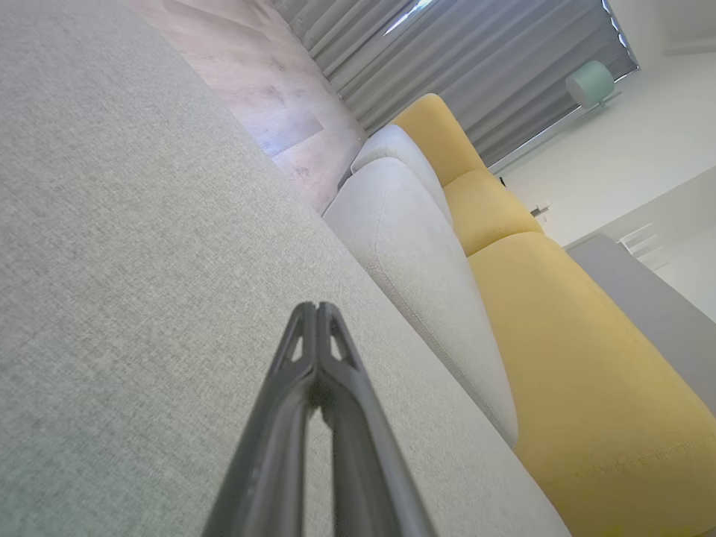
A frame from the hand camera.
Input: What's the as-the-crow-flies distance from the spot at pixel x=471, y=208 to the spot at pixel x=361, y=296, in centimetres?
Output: About 188.9 centimetres apart.
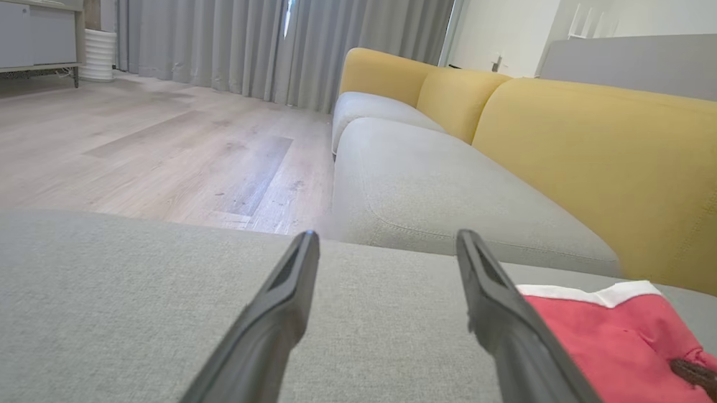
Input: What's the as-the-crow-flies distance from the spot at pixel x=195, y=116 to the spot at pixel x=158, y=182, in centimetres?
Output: About 117.7 centimetres apart.
